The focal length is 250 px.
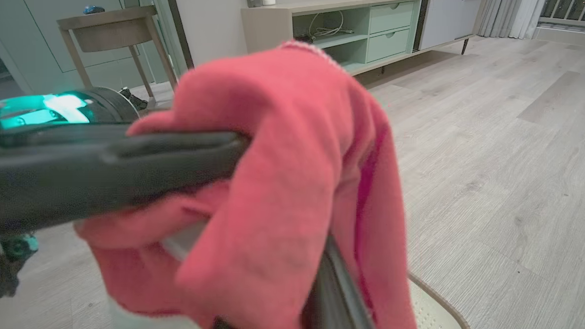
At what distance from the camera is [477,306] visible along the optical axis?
55.2 cm

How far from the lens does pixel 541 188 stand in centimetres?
83.8

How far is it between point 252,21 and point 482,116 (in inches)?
51.24

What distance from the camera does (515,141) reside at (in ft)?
3.555

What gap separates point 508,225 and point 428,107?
854mm

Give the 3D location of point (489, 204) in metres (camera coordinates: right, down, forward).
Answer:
(0.633, 0.129, 0.794)

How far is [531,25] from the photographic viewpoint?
2736 mm

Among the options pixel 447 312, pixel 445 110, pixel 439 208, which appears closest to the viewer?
pixel 447 312

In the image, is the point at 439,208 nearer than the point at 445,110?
Yes

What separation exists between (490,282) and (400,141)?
65.9 cm

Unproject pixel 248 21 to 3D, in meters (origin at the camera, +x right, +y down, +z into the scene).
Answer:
(-0.237, -0.764, 1.309)

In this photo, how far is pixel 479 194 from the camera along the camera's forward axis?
0.835 metres

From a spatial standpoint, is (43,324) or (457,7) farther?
(457,7)

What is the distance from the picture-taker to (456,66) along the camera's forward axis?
204.3 cm

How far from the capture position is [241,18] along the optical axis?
4.434 feet

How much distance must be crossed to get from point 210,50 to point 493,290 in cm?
147.3

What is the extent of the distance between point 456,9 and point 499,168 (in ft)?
5.093

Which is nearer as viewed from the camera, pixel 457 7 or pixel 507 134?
pixel 507 134

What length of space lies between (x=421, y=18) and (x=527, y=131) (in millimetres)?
994

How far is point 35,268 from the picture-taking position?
745 millimetres

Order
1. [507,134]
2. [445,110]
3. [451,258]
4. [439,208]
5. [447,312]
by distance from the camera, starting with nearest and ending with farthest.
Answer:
1. [447,312]
2. [451,258]
3. [439,208]
4. [507,134]
5. [445,110]

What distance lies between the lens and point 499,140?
1.091 metres

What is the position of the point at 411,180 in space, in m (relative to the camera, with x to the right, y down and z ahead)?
(0.434, 0.060, 0.910)
